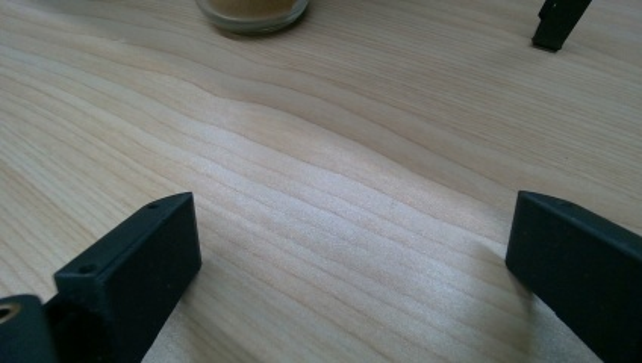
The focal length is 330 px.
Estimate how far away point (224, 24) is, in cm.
15.2
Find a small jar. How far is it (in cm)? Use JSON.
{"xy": [239, 15], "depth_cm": 14.9}
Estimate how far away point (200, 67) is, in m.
0.140
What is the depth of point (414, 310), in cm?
8.4
